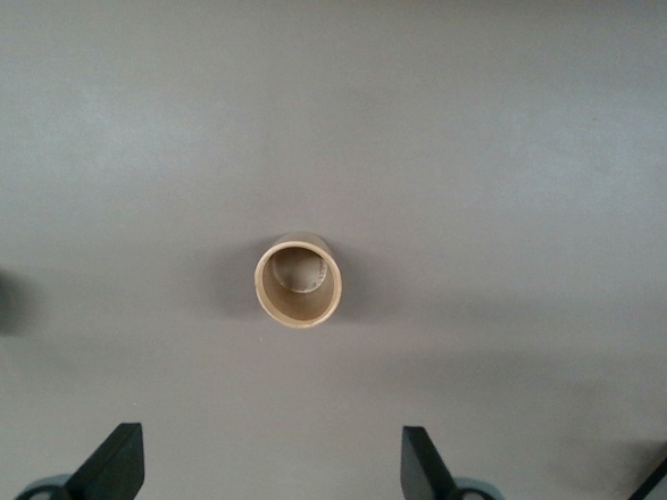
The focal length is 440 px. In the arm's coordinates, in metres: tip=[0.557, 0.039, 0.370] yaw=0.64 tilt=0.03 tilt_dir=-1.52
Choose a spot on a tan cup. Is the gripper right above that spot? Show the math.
Tan cup: pixel (297, 273)
Going straight down, the gripper lands at: (299, 280)
Offset right in the picture ~ -0.003 m
Offset up in the picture ~ 0.009 m
Picture right, in the arm's axes = (cos(yaw), sin(yaw)) = (cos(0.64), sin(0.64)) = (0.802, 0.597)
Picture up, in the arm's axes = (-sin(yaw), cos(yaw)) = (-0.597, 0.802)
Move = offset right * picture right + offset up * picture up = -0.003 * (0.802, 0.597) + 0.009 * (-0.597, 0.802) = (-0.008, 0.005) m
Target = tip + move = (0.557, 0.039) + (-0.008, 0.005) = (0.549, 0.044) m
Distance to move = sqrt((-0.008)**2 + 0.005**2) = 0.009 m
Lined up (within 0.02 m)? 0.009 < 0.02, so yes
